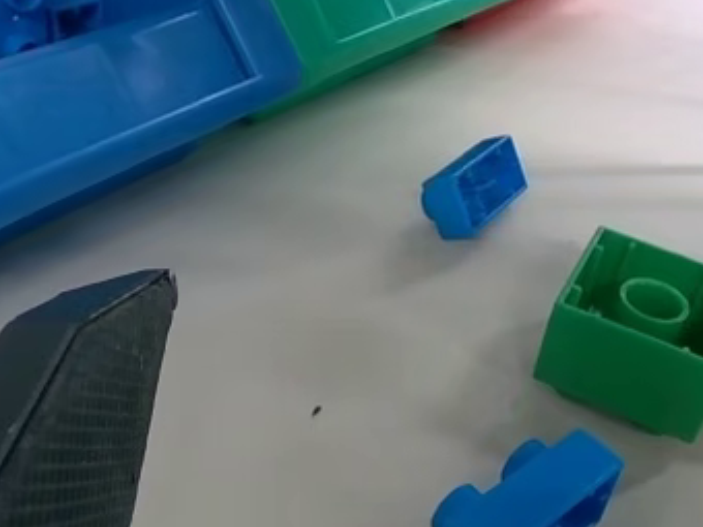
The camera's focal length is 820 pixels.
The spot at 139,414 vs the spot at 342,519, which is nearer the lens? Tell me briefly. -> The spot at 139,414 is closer to the camera.
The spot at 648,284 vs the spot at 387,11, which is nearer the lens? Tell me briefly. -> The spot at 648,284 is closer to the camera.
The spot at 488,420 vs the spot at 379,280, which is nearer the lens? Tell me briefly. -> The spot at 488,420 is closer to the camera.
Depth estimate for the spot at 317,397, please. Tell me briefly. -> It's roughly 0.162 m from the lens.
